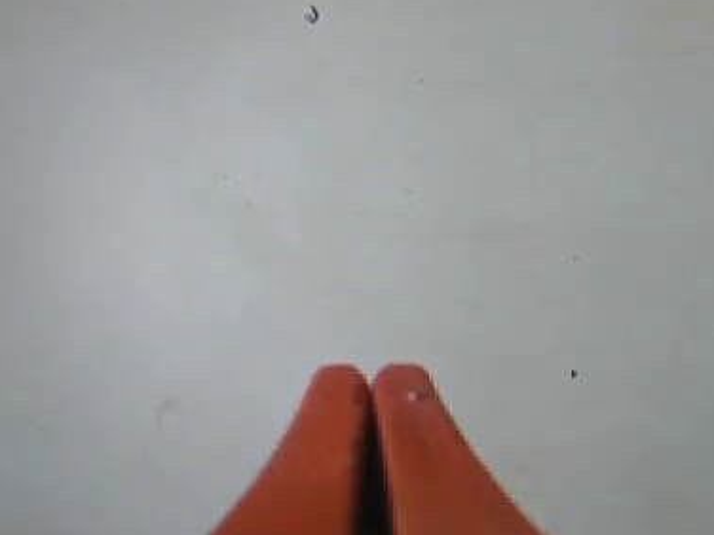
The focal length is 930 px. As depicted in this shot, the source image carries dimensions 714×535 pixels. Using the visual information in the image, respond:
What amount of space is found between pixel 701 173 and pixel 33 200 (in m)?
0.22

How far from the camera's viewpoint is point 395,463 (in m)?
0.09

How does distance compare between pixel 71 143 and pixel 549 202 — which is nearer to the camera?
pixel 549 202

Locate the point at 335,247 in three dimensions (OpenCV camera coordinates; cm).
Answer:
(-0.7, -0.6, 29.5)

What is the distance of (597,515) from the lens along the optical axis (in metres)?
0.27

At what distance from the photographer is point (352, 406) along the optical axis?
0.339ft

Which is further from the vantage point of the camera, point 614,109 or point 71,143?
point 71,143

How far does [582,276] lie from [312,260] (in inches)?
3.26

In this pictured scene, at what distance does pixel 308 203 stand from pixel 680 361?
120 millimetres

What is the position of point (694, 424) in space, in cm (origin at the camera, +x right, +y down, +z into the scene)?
(9.3, 4.3, 26.4)

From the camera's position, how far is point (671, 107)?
0.903 feet

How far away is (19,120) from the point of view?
1.072ft

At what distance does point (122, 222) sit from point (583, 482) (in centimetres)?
16.6

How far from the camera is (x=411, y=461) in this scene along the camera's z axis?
0.09 m

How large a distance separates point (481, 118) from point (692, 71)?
0.208ft

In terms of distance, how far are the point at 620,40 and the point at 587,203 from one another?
0.05m

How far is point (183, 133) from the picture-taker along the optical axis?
1.022 ft

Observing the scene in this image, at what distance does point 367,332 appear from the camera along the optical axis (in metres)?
0.29

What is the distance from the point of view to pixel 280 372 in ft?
0.96

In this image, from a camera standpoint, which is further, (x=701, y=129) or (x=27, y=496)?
(x=27, y=496)

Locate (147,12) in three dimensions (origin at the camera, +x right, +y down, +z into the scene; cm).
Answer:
(-7.3, -8.9, 32.1)
